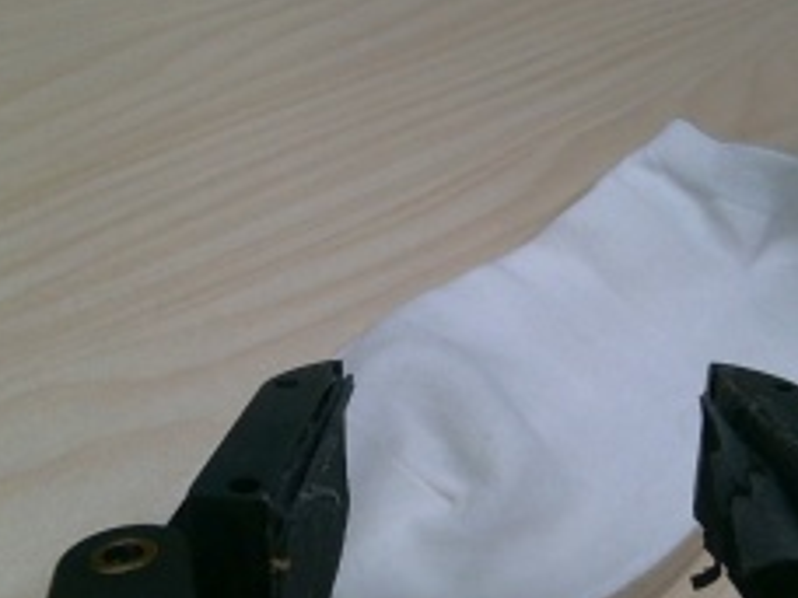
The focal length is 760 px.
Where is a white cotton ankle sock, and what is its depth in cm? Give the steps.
Pixel: (530, 372)
Edges: (503, 260), (687, 532)
Apparent span = √((687 − 503)² + (532 − 260)²) = 328 px
Physical span ≈ 8.0 cm
Depth = focal length × physical span ÷ apparent span = 760 × 8.0 ÷ 328 = 18.5 cm
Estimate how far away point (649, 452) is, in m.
0.17
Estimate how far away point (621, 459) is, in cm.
16.8
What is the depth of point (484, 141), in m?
0.24
